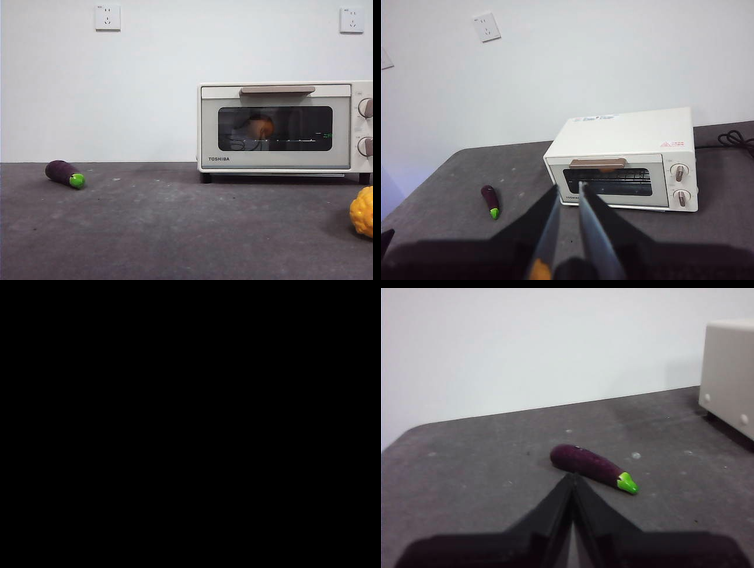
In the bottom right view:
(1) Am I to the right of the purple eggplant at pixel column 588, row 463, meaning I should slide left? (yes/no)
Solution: no
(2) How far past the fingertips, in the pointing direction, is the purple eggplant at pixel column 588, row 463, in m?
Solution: 0.268 m
